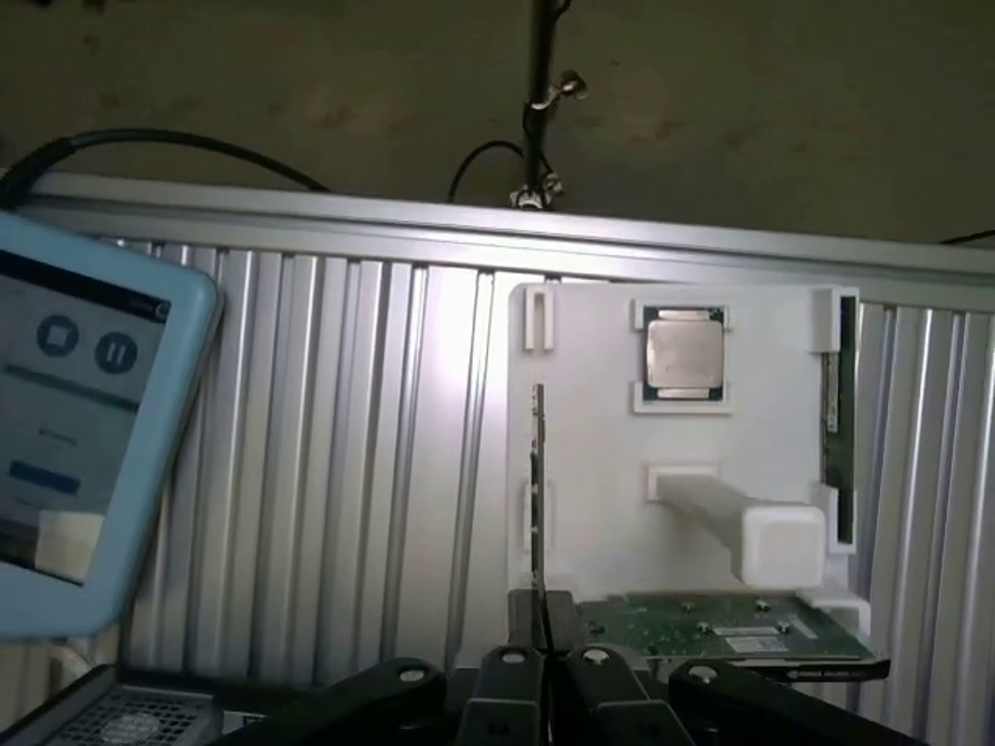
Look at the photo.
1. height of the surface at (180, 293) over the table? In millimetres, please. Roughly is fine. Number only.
34
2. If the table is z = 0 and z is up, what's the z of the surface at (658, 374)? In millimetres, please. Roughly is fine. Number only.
20
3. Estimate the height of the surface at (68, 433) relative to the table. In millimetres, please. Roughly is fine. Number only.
30
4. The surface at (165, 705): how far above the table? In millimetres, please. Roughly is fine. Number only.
18
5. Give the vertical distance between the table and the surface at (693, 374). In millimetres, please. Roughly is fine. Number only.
21
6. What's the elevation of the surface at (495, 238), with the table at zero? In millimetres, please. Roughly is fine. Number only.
0
